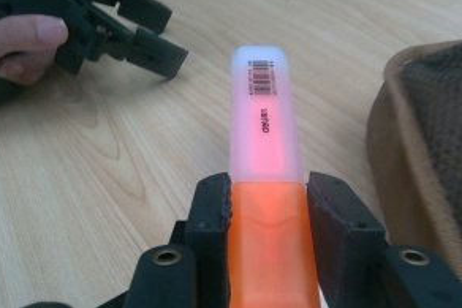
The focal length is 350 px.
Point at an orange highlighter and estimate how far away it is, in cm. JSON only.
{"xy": [271, 256], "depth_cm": 8.7}
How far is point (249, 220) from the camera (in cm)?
9.3
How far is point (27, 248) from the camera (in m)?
0.18
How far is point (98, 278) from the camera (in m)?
0.16
